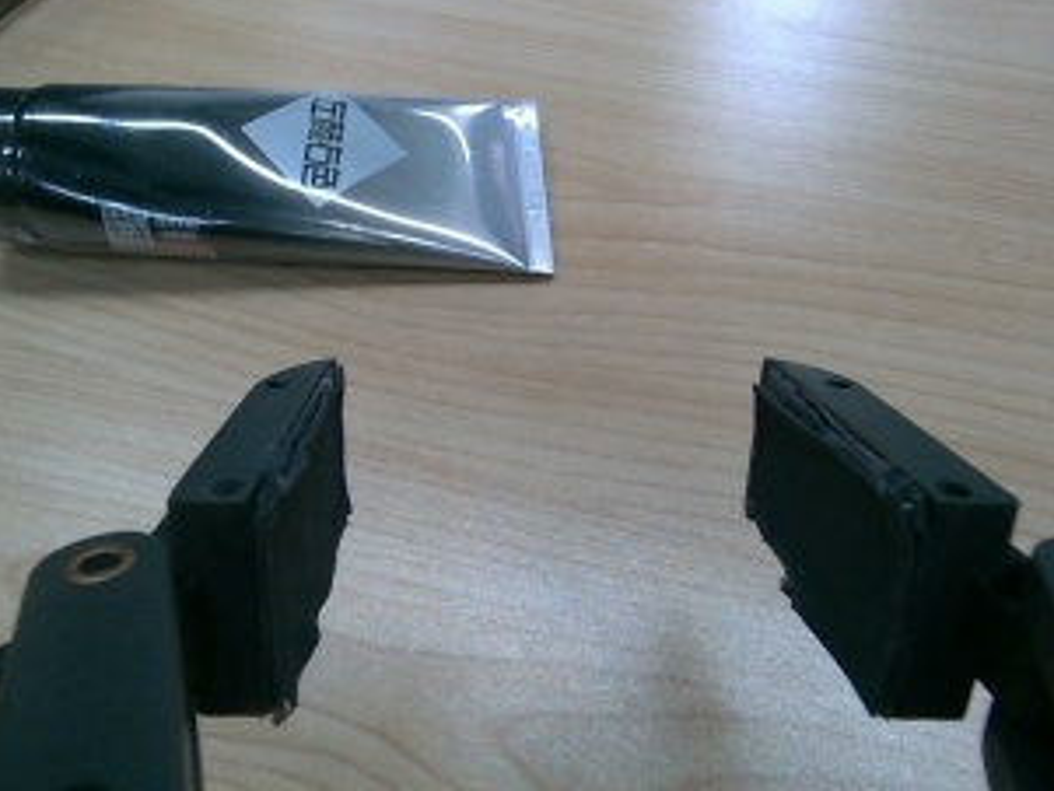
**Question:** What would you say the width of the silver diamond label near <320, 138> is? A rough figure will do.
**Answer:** 0.03 m.

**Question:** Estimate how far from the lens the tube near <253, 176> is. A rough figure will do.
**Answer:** 0.18 m.

